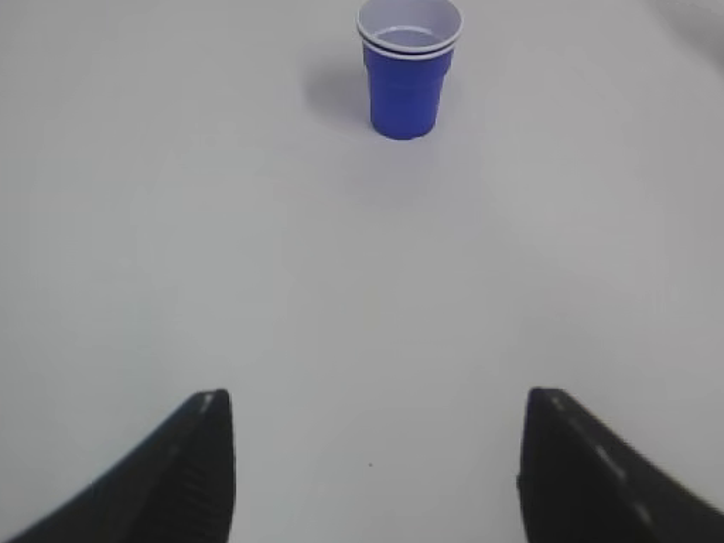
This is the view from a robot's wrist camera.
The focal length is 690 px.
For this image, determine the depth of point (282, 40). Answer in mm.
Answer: 598
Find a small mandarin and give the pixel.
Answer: small mandarin not found
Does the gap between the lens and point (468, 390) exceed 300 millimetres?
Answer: yes
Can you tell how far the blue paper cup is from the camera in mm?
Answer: 457
